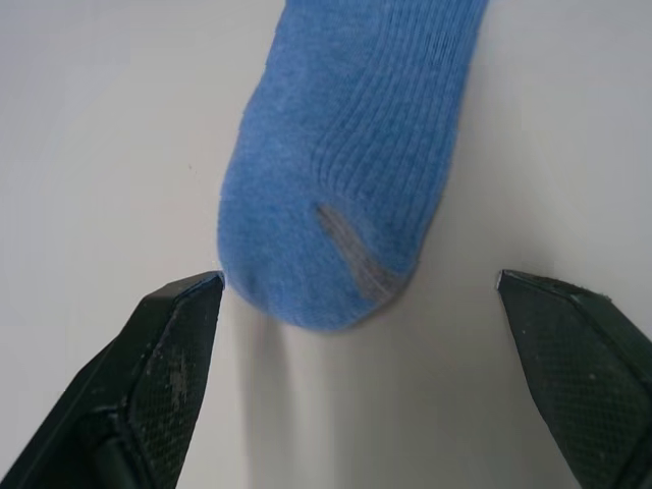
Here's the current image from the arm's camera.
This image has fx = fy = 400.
Question: am i right that the spot at column 194, row 384 is further from camera than the spot at column 280, row 319
[A] No [B] Yes
Answer: A

Question: Could you estimate how far the spot at column 290, row 371 is from the camera?
[A] 12.7cm [B] 44.4cm [C] 6.8cm [D] 23.7cm
Answer: A

Question: Between the spot at column 563, row 211 and the spot at column 276, row 254, which is further from where the shot was taken?
[A] the spot at column 276, row 254 [B] the spot at column 563, row 211
Answer: A

